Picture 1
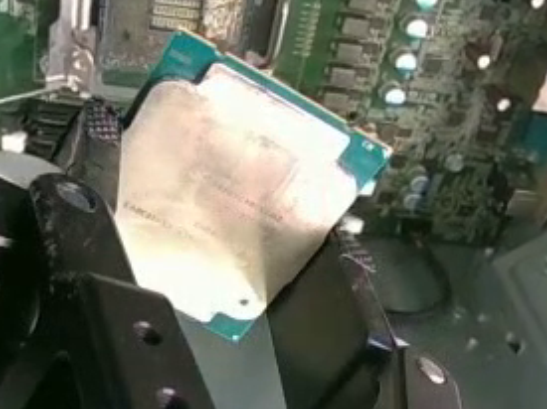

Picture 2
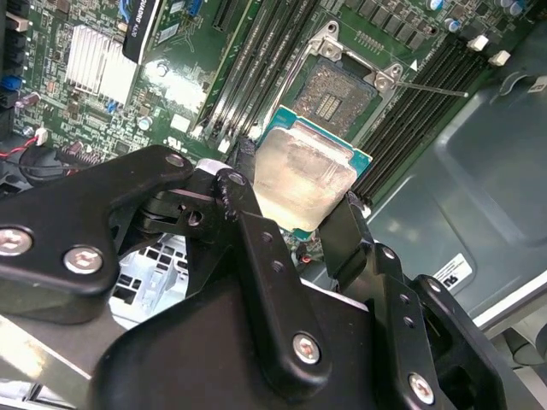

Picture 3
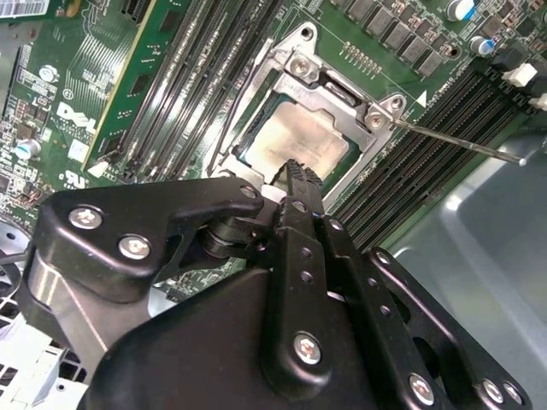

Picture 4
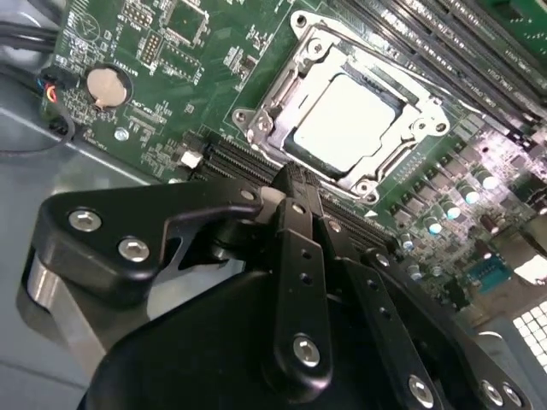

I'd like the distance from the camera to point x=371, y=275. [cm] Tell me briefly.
Somewhere near 9.8 cm.
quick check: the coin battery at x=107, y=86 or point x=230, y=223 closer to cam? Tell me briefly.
Point x=230, y=223, by the look of it.
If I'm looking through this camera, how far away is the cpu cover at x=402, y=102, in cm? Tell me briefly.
17.3 cm or so.
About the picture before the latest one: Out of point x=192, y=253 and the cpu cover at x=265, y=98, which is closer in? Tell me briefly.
Closer: point x=192, y=253
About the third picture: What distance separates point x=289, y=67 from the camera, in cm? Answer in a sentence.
It's 15.6 cm away.
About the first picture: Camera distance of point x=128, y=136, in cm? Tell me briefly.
Depth: 13.6 cm.
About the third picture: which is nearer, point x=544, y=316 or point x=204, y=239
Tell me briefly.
Point x=204, y=239, I think.
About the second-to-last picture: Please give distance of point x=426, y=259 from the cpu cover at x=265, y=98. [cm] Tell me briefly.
Roughly 12.5 cm.
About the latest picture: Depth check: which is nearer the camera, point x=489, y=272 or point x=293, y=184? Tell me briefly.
point x=293, y=184
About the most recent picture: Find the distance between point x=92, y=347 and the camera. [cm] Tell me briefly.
Roughly 6.3 cm from the viewpoint.
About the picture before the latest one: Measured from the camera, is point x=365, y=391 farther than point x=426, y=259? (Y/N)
N
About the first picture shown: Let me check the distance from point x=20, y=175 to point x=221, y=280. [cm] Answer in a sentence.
It's about 4.6 cm.
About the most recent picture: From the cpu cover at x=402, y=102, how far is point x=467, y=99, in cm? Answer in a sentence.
They're about 3.5 cm apart.
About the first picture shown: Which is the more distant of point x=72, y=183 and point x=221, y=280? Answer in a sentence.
I think point x=221, y=280.
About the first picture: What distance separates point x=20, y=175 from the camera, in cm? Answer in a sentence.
I'd say 11.4 cm.
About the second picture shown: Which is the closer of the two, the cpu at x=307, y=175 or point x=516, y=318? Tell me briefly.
The cpu at x=307, y=175.
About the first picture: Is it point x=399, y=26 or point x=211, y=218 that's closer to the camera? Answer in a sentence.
That would be point x=211, y=218.
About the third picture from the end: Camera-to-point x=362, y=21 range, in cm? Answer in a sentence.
That's 22.5 cm.
